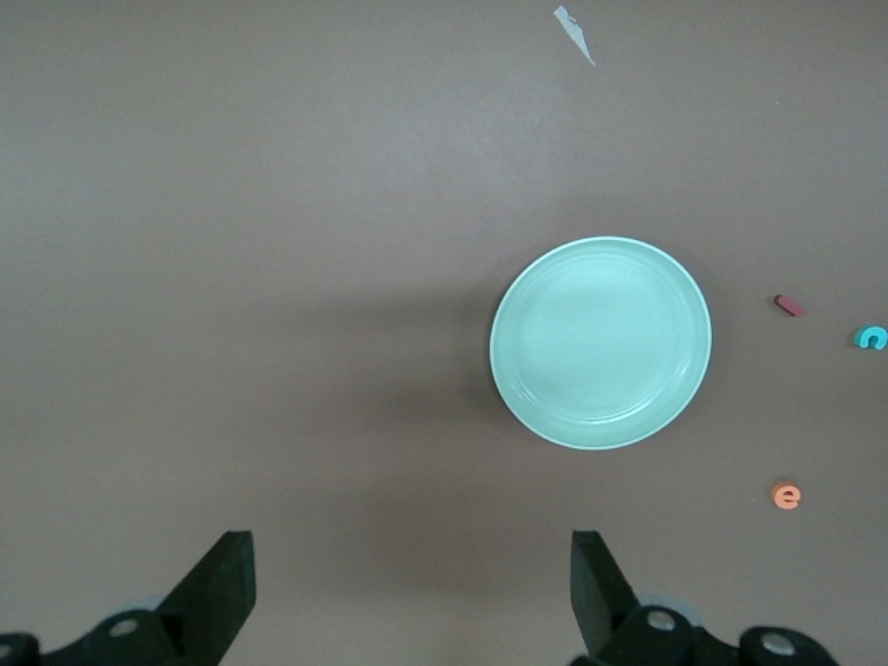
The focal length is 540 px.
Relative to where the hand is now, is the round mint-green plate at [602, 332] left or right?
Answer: right
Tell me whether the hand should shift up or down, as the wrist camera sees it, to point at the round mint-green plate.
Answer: up
